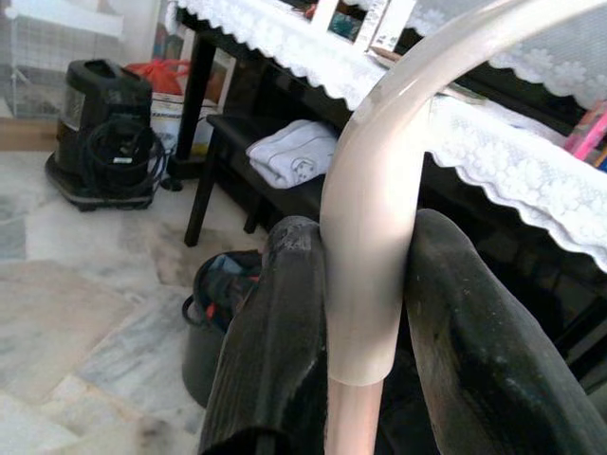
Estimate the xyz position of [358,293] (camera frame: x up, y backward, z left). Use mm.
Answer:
(-17, -88, -12)

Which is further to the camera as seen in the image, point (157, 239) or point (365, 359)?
point (157, 239)

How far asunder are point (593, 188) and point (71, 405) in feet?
3.25

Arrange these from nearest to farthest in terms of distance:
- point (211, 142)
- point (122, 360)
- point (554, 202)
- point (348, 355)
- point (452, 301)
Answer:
1. point (452, 301)
2. point (348, 355)
3. point (554, 202)
4. point (122, 360)
5. point (211, 142)

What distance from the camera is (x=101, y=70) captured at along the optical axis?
1.12m

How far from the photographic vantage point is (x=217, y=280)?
2.522 ft

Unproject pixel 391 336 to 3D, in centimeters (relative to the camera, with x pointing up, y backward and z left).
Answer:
(-3.0, -9.7, -2.1)

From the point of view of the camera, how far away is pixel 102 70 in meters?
1.12

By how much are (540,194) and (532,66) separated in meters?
0.40

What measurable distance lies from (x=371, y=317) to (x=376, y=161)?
0.04 metres

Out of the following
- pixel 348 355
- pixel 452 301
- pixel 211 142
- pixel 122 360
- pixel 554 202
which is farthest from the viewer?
pixel 211 142

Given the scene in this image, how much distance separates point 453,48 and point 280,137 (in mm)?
837

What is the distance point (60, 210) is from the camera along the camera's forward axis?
43.89 inches

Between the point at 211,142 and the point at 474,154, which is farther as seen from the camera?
the point at 211,142

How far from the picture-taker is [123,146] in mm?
1084

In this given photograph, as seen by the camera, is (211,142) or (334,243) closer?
(334,243)

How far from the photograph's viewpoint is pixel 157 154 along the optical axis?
120.4 cm

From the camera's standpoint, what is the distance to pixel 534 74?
0.85 meters

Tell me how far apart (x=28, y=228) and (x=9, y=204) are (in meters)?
0.12

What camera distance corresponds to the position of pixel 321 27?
931 mm

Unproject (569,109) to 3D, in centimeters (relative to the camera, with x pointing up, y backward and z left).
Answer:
(24.0, -82.7, -56.3)

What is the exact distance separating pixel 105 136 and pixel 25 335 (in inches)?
21.09

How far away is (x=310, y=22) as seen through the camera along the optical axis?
102.9 centimetres
